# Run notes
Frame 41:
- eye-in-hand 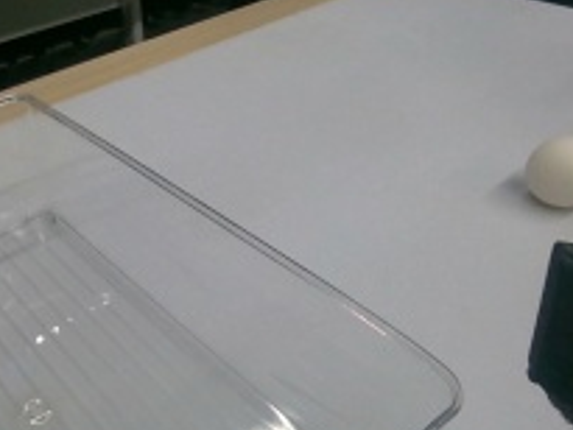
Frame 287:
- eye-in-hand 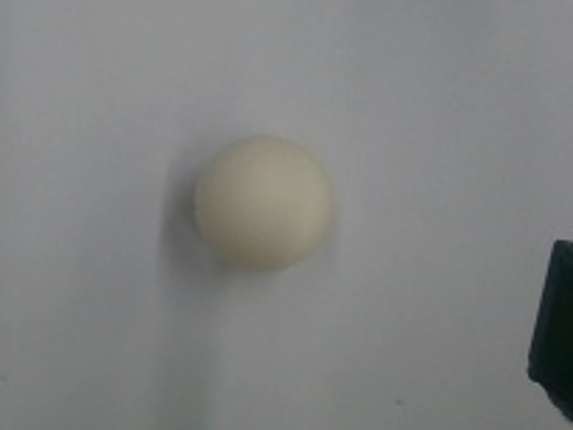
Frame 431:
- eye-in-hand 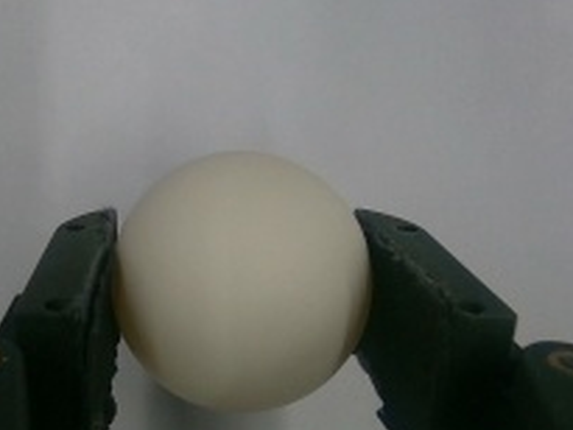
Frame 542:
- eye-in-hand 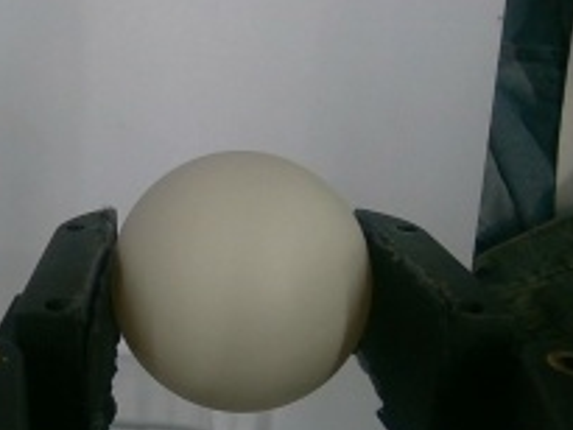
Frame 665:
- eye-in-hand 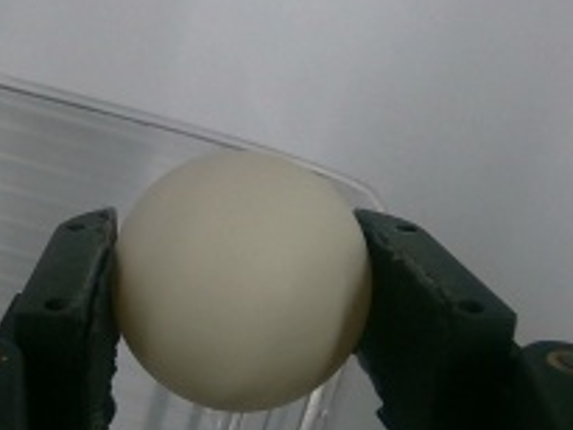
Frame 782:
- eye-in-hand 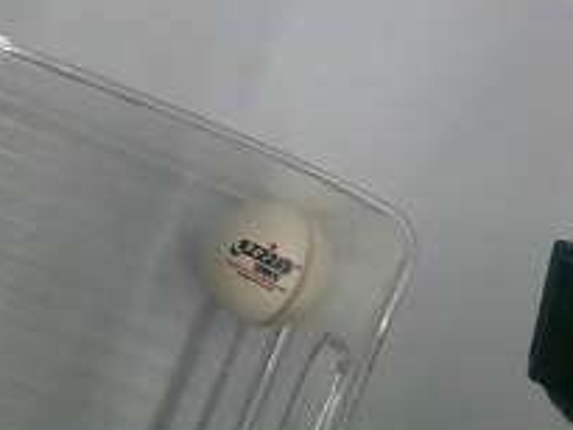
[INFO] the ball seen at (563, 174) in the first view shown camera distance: 362 mm
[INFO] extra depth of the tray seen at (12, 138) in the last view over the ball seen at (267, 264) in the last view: 28 mm
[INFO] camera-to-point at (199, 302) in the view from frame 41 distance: 286 mm
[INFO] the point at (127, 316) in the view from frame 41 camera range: 291 mm
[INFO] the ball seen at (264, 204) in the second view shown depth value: 168 mm
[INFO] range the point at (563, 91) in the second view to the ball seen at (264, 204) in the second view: 128 mm
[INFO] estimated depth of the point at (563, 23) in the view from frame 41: 631 mm
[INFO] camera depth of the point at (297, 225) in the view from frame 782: 186 mm
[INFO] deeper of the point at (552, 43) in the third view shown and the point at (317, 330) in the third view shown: the point at (552, 43) in the third view shown
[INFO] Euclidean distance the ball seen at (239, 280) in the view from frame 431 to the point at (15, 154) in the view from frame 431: 85 mm
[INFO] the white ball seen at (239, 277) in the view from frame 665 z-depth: 76 mm
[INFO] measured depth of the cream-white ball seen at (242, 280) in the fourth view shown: 75 mm
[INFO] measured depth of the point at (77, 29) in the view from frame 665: 200 mm
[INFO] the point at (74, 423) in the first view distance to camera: 242 mm
